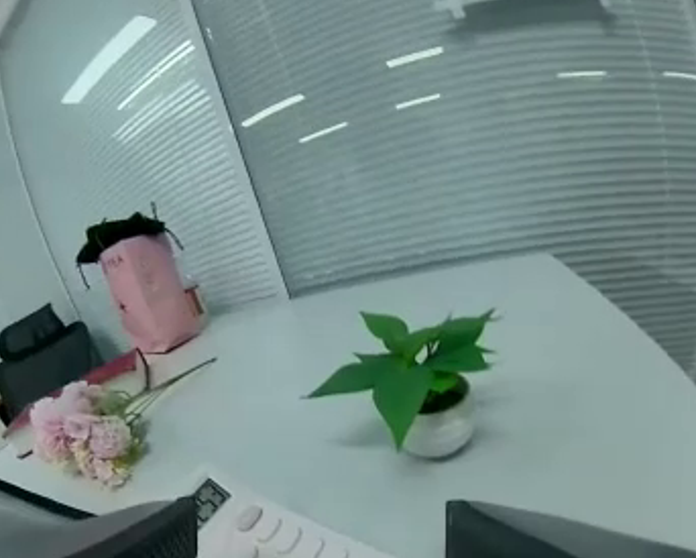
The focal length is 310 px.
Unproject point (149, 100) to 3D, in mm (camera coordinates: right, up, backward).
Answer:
(-536, 533, -750)

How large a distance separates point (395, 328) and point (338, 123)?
0.609 meters

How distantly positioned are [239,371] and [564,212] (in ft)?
2.318

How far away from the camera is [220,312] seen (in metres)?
0.880

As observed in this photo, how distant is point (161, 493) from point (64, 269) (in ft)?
4.680

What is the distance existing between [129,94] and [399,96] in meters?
0.767

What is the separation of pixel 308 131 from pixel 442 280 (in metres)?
0.444

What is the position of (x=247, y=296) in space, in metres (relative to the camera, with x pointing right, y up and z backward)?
(-0.281, -0.043, -0.838)

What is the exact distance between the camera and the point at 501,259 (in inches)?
25.11

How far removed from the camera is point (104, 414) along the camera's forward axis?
0.831 feet

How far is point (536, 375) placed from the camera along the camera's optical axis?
0.814 feet

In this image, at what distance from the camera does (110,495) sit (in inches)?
7.83

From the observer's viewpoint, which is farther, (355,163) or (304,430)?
(355,163)

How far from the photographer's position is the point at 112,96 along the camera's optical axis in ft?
2.543

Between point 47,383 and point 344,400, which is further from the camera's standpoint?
point 47,383

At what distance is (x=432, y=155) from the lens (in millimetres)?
651

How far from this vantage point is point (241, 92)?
27.81 inches

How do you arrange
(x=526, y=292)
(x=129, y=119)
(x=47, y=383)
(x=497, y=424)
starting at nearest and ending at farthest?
1. (x=497, y=424)
2. (x=526, y=292)
3. (x=129, y=119)
4. (x=47, y=383)

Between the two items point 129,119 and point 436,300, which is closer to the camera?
point 436,300

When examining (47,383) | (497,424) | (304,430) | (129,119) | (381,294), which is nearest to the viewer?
(497,424)

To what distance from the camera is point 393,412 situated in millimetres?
139

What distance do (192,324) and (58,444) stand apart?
506 millimetres

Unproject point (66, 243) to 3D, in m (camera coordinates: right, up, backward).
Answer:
(-1.163, 0.214, -1.019)
